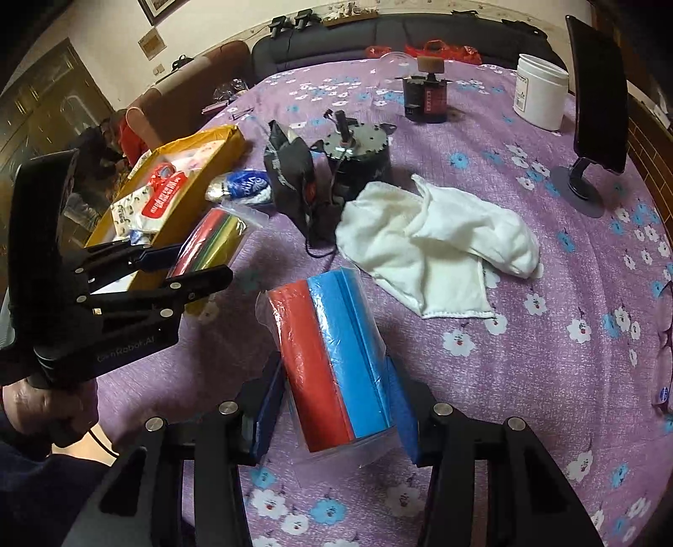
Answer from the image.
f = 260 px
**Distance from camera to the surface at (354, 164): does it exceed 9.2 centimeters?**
Yes.

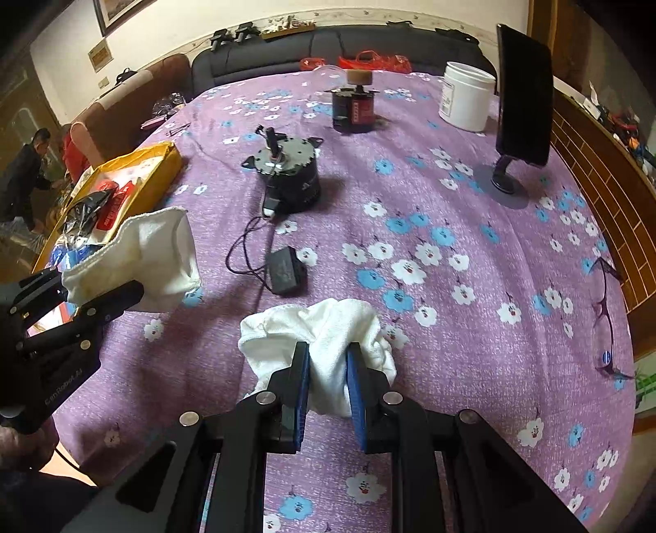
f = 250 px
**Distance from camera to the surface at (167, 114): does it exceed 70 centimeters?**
Yes.

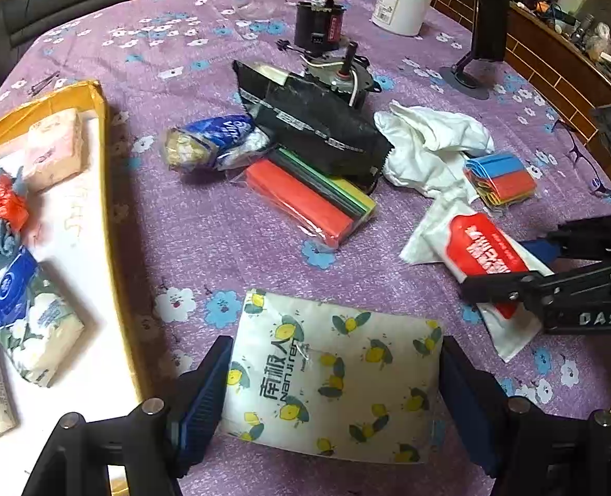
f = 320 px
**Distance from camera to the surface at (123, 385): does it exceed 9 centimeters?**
Yes.

